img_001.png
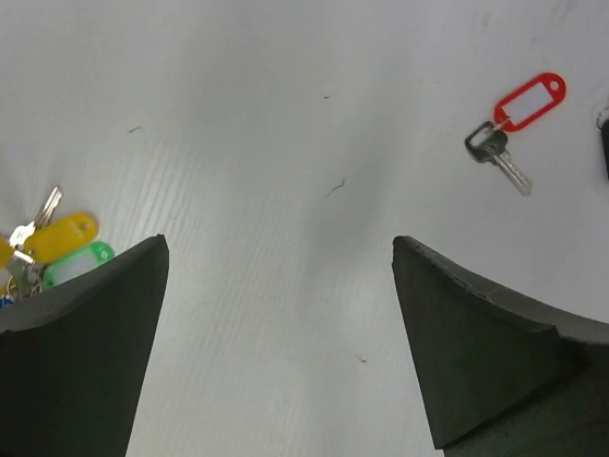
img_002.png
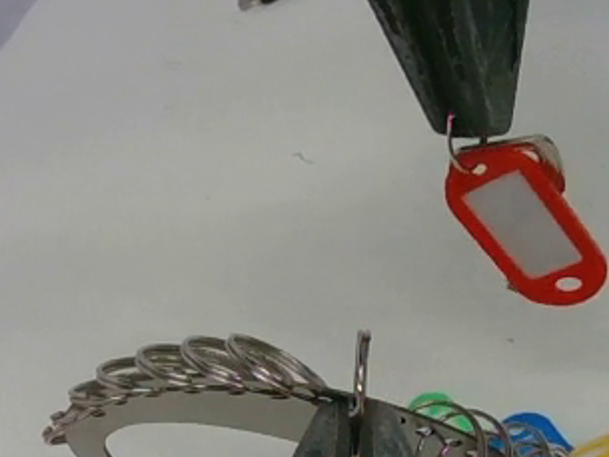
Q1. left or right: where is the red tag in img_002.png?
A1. Right

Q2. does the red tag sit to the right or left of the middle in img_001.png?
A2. Right

